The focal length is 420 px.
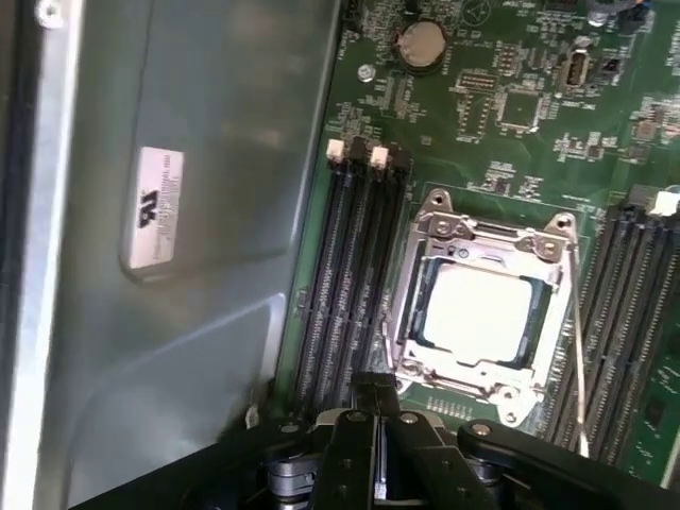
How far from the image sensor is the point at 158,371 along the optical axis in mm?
127

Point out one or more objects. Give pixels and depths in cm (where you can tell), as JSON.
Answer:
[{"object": "green motherboard", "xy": [510, 105], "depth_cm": 18.5}, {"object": "cpu cover", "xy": [492, 226], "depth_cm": 18.7}, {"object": "thin wire lever", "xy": [578, 340]}]

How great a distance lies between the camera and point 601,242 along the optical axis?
0.591ft

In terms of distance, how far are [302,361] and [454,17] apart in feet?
0.590

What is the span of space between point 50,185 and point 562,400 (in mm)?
207

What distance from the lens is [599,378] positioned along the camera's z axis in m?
0.185

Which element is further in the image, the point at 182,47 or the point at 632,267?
the point at 632,267

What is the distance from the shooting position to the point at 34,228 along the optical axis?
68 mm

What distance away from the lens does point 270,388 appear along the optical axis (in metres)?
0.225

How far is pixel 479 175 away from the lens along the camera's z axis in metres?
0.191

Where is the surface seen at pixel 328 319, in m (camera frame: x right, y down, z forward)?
(-0.006, 0.030, 0.213)

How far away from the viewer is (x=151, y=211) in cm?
10.5

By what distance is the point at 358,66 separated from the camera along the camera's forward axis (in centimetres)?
19.9

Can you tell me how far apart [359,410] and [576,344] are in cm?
12.2

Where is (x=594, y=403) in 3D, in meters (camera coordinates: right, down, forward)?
(0.114, 0.064, 0.186)

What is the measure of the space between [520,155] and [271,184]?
11.0 cm

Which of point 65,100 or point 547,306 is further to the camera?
point 547,306

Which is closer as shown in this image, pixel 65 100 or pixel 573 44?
pixel 65 100
